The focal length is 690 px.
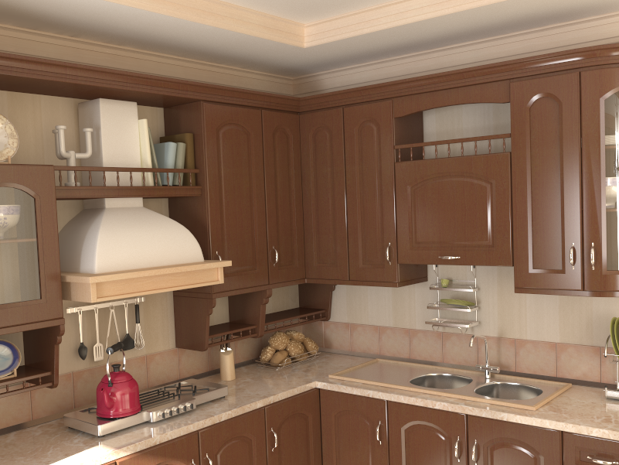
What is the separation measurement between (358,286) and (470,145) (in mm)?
1049

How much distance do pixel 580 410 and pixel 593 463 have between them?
25cm

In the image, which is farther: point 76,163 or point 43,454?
point 76,163

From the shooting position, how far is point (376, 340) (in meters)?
3.92

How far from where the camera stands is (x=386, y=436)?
3.20 m

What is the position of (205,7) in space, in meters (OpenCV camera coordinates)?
(-0.44, -0.94, 2.89)

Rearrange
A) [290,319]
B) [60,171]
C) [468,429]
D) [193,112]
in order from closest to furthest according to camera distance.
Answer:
[60,171], [468,429], [193,112], [290,319]

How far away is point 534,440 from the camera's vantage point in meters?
2.75

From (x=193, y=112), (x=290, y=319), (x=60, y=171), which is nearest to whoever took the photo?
(x=60, y=171)

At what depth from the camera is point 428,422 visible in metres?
3.05

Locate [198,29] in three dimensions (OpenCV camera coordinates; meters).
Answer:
(-0.48, -0.88, 2.98)

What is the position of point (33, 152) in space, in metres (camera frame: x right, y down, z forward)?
(-1.18, -0.34, 2.92)

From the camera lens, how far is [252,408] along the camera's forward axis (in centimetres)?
310

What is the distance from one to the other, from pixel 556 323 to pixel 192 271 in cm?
174

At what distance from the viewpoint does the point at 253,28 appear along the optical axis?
3.13 meters

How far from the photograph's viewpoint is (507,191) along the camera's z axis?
308cm

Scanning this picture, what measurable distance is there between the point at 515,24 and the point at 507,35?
170 mm

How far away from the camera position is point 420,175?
3349 millimetres

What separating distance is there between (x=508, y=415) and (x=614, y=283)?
27.4 inches

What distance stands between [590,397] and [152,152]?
2.24 m

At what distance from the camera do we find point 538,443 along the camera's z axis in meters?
2.74

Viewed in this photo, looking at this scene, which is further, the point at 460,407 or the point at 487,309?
the point at 487,309
